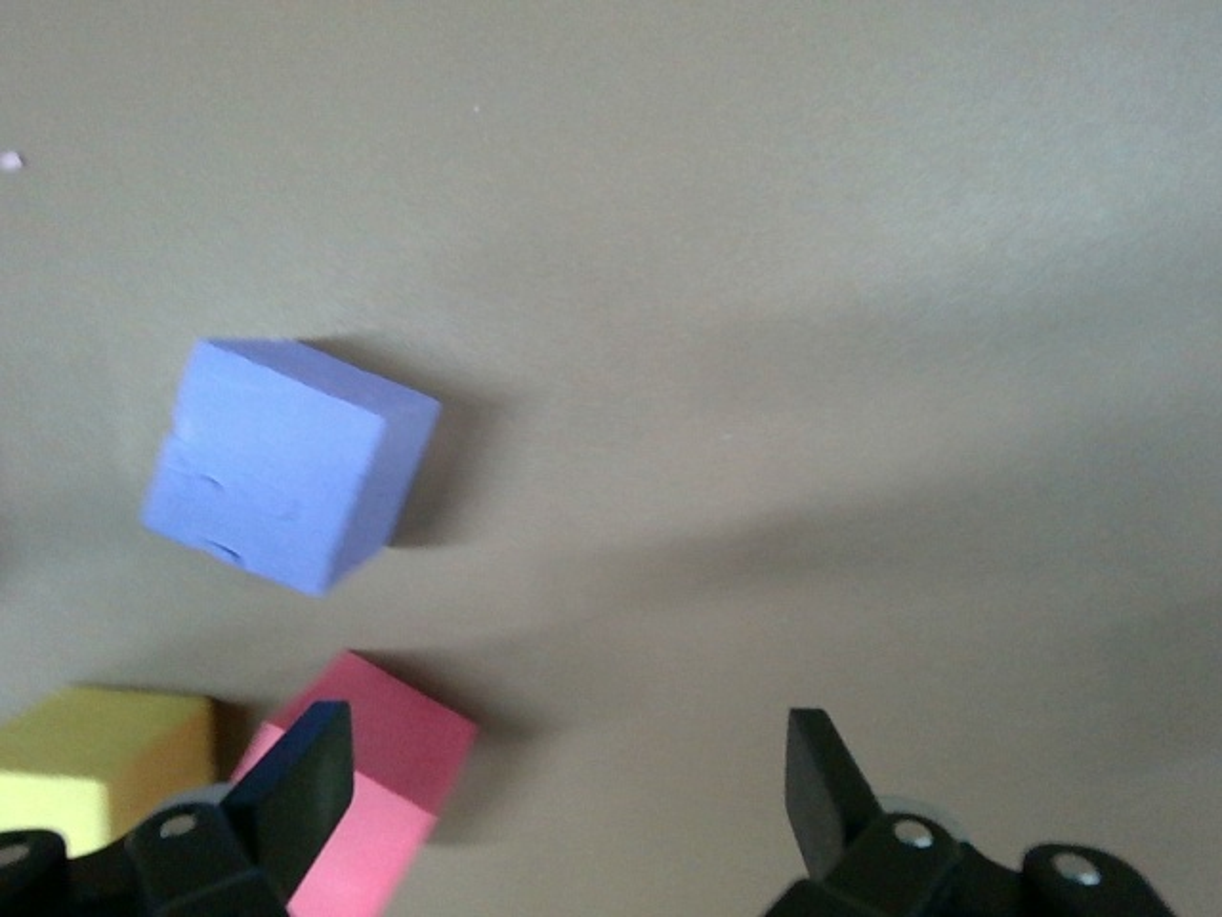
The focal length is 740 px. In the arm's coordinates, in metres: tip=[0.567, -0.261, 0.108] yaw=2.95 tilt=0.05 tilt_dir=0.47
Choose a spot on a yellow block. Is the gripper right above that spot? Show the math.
Yellow block: at (96, 753)
Spot straight below the gripper: (601, 597)
Error right in the picture: about -0.172 m
Error up in the picture: about -0.042 m
Picture right, in the arm's axes = (cos(yaw), sin(yaw)) = (cos(2.95), sin(2.95)) = (-0.982, 0.190)
Picture up, in the arm's axes = (-sin(yaw), cos(yaw)) = (-0.190, -0.982)
Move = error right * picture right + error up * picture up = -0.172 * (-0.982, 0.190) + (-0.042) * (-0.190, -0.982) = (0.177, 0.009) m
Target = tip + move = (0.567, -0.261) + (0.177, 0.009) = (0.744, -0.252) m
Distance to move = sqrt(0.177^2 + 0.009^2) = 0.177 m
Lined up (within 0.02 m)? 0.177 >= 0.02, so no
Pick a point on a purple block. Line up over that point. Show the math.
Purple block: at (285, 465)
Spot straight below the gripper: (601, 597)
Error right in the picture: about -0.088 m
Error up in the picture: about 0.058 m
Picture right, in the arm's axes = (cos(yaw), sin(yaw)) = (cos(2.95), sin(2.95)) = (-0.982, 0.190)
Picture up, in the arm's axes = (-sin(yaw), cos(yaw)) = (-0.190, -0.982)
Move = error right * picture right + error up * picture up = -0.088 * (-0.982, 0.190) + 0.058 * (-0.190, -0.982) = (0.075, -0.074) m
Target = tip + move = (0.567, -0.261) + (0.075, -0.074) = (0.642, -0.335) m
Distance to move = sqrt(0.075^2 + (-0.074)^2) = 0.105 m
Lined up already (within 0.02 m)? 0.105 >= 0.02, so no
